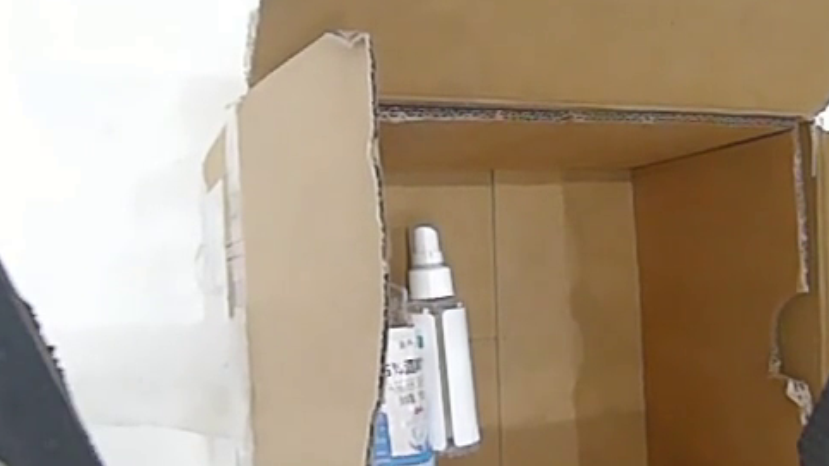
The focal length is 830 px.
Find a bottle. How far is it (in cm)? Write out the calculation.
Pixel: (432, 294)
Edge pixels: (421, 226), (462, 453)
Apparent size = √((462 - 421)² + (453 - 226)²) = 231 px
Real size ≈ 13.8 cm
Distance = focal length × real size / apparent size = 830 × 13.8 / 231 = 49.6 cm
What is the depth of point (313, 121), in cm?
24.6
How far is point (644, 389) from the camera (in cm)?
57.7
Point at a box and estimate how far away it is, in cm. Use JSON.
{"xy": [577, 61], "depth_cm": 35.9}
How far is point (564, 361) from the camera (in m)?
0.557
